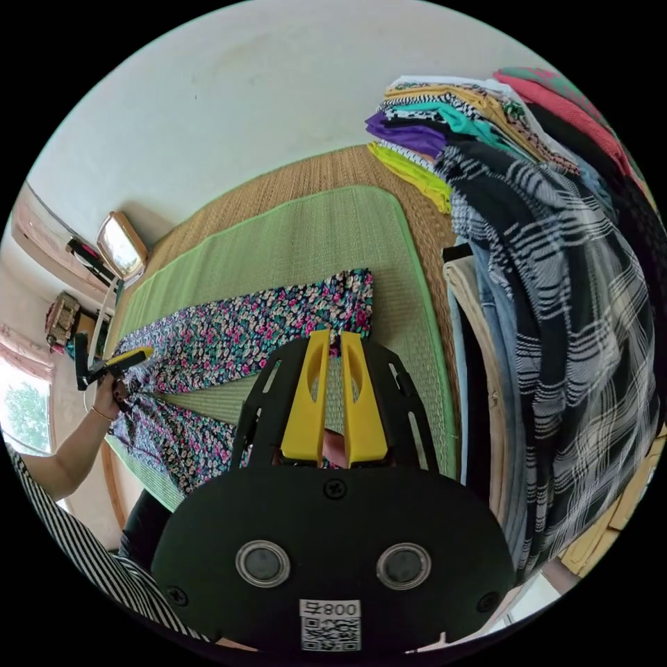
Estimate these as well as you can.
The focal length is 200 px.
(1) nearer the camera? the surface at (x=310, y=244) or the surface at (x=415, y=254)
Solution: the surface at (x=415, y=254)
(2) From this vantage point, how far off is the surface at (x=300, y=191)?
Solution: 36.4 cm
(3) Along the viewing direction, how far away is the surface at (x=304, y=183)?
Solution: 37.2 cm
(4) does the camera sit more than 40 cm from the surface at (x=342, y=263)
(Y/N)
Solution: N
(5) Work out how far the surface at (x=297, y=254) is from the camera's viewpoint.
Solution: 29.4 cm
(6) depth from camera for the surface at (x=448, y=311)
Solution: 20.6 cm
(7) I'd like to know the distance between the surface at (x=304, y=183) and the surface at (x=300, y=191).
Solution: 3.4 cm
